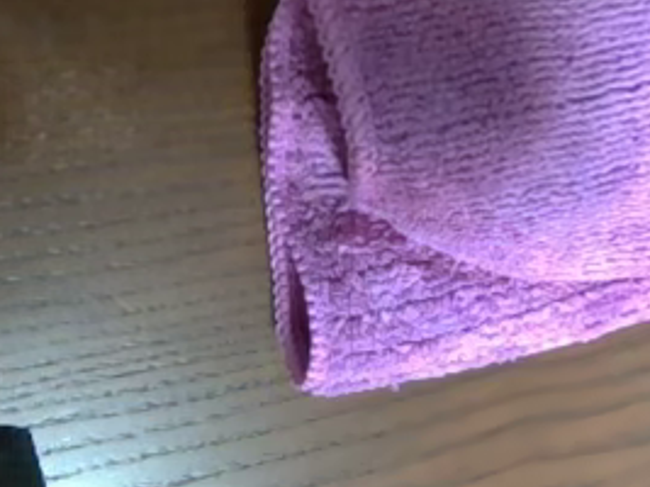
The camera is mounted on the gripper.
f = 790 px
Checking: how far is pixel (417,52) from my camera right now?
13.0 centimetres
Pixel (412,215) — depth?
13.5 centimetres
What's the distance to pixel (422,230) from the camera position?
13.9 centimetres
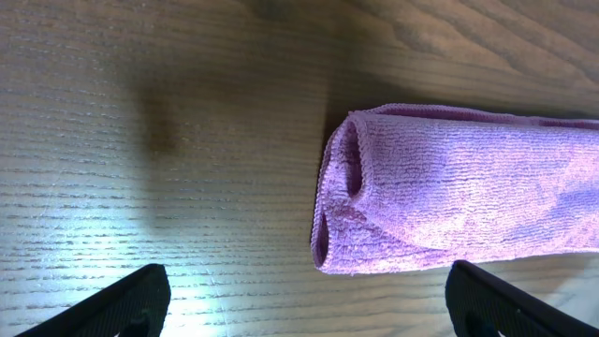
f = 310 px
Checking: how far is pixel (425,290) from my camera right now?
21.0 centimetres
Pixel (206,15) — depth?
13.4 centimetres
What's the distance to pixel (193,183) from the camera position?
14.5 centimetres
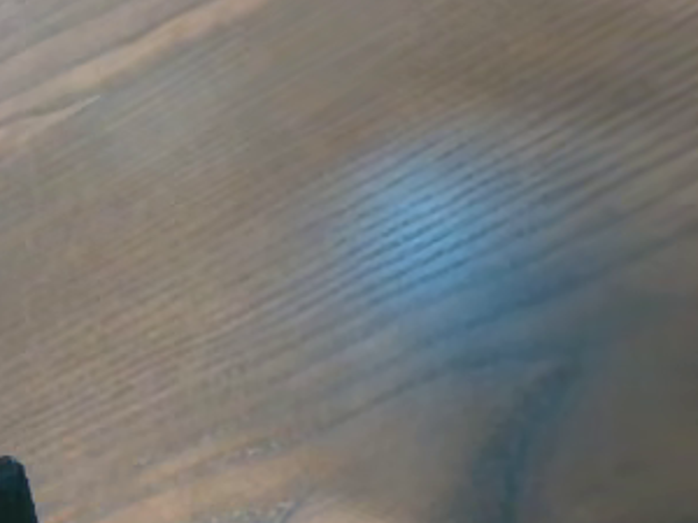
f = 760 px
Checking: how far is pixel (361,156) from my camera right now?
24.6 centimetres
Pixel (687,117) — depth?
21.3 centimetres
What's the distance to pixel (347,261) from the camera position?
23.1 centimetres
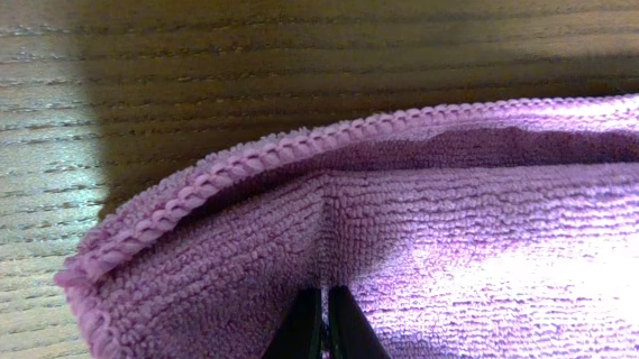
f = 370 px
Checking: how far is pixel (564,9) from my camera right now?
8.0 centimetres
Pixel (608,99) — depth?
8.3 centimetres
What's the distance to pixel (477,92) from the camera position?
8.4 centimetres
